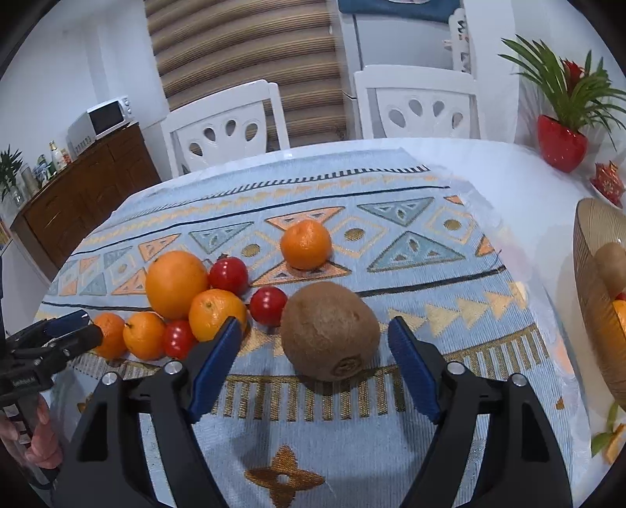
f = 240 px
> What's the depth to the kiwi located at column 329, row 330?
11.4 cm
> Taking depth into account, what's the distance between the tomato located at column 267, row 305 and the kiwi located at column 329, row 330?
6.0 cm
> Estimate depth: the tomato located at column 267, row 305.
15.9 cm
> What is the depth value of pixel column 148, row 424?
11.6 cm
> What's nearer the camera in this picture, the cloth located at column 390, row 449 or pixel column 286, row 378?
the cloth located at column 390, row 449
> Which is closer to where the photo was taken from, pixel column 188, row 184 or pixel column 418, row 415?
pixel column 418, row 415
